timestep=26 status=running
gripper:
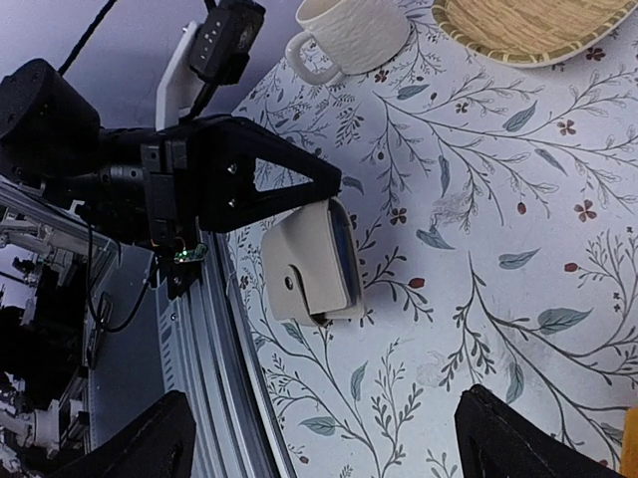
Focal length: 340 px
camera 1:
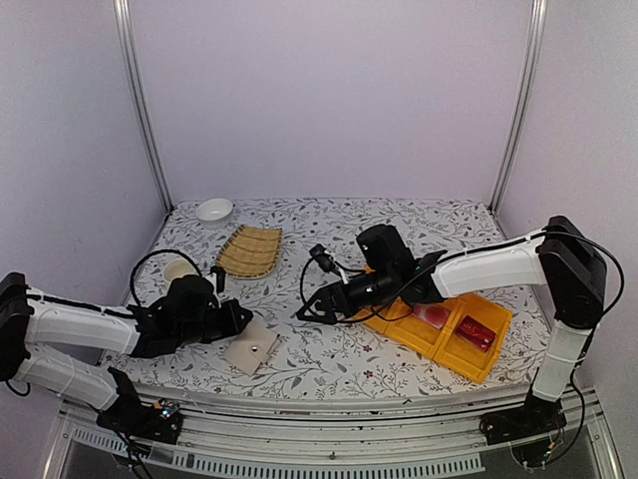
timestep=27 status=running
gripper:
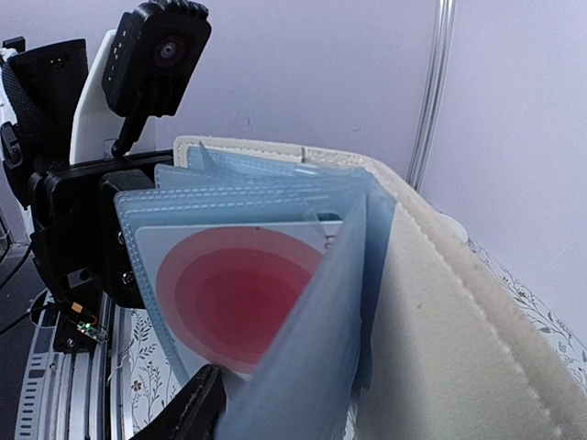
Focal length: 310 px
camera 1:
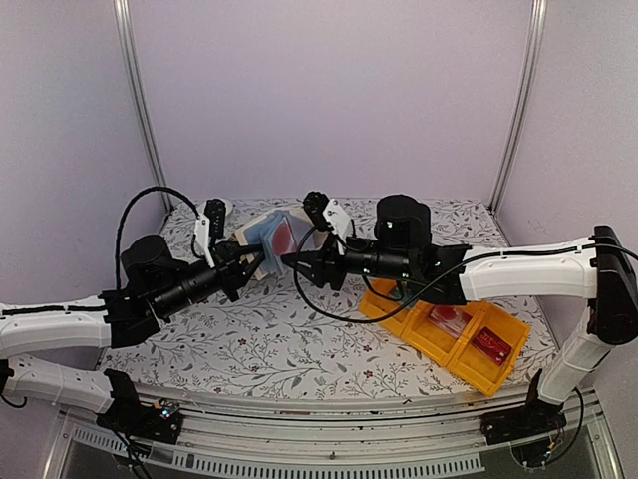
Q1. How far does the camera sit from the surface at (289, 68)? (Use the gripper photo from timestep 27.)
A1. About 0.56m.

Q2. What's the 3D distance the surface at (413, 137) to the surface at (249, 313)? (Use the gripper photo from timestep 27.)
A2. About 0.77m.

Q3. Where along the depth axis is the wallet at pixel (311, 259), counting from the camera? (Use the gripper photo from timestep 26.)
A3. About 0.21m.

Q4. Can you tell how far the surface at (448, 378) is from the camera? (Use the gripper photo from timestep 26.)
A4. About 0.18m.

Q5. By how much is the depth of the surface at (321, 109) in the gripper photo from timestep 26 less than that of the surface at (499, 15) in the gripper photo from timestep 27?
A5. 0.09m.

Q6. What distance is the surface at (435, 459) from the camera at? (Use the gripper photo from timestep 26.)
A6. About 0.16m.

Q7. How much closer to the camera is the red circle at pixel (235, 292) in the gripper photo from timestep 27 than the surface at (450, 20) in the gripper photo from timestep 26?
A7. 0.17m.

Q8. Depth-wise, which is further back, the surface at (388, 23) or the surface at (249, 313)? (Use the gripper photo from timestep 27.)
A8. The surface at (388, 23).

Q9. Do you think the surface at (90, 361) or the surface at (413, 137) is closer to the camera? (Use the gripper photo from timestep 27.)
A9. The surface at (90, 361).

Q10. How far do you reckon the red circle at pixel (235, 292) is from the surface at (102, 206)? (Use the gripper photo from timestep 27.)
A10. About 0.08m.

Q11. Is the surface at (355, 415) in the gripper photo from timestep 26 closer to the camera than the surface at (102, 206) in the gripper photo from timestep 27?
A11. No.

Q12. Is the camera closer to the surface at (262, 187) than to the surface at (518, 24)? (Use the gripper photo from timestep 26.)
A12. No.

